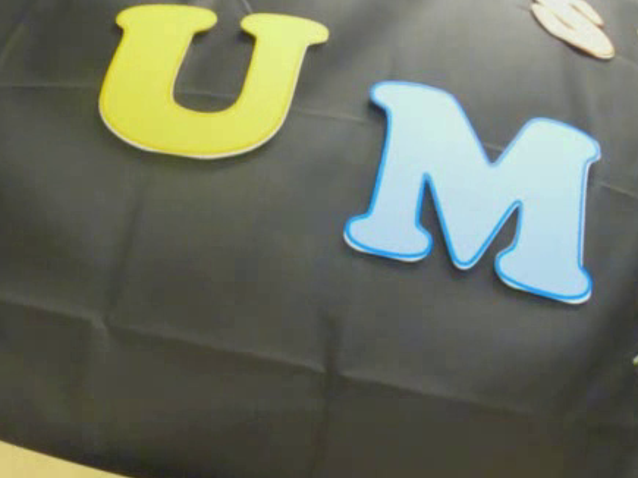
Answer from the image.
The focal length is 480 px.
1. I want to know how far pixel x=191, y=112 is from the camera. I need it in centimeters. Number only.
72.9
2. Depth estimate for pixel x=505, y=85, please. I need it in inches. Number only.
32.0
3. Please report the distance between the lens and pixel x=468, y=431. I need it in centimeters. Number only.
65.4
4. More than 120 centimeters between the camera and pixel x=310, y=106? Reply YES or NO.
NO.
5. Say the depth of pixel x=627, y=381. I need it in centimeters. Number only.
71.8
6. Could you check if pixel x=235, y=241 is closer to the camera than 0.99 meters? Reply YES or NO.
YES.
